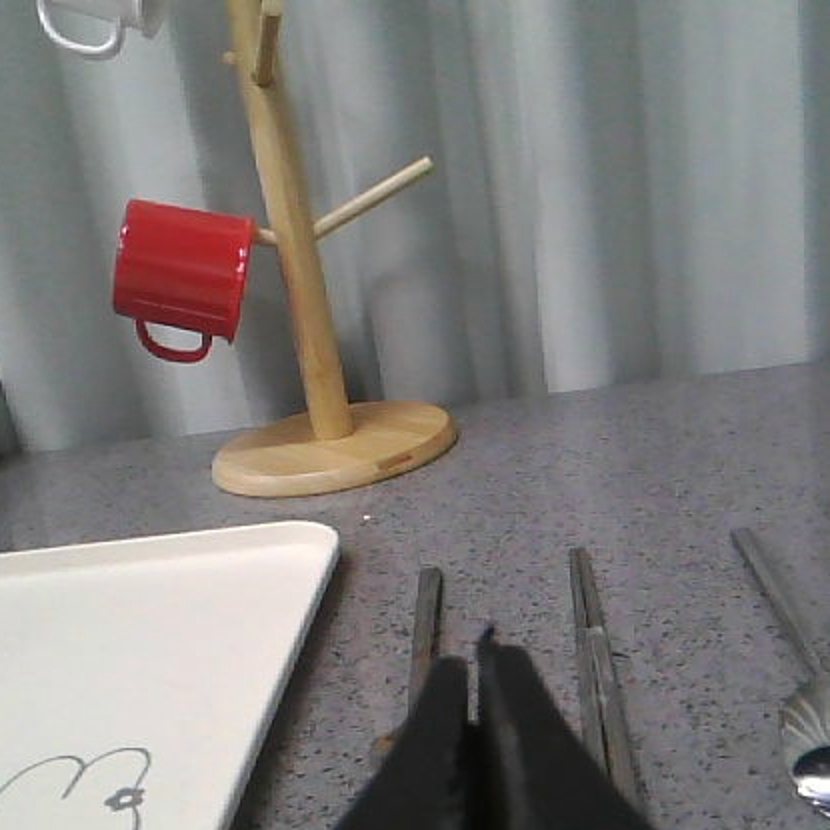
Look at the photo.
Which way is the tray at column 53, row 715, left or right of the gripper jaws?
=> Left
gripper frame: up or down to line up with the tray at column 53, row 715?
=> Down
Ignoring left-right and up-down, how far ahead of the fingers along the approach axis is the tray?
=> About 20.1cm
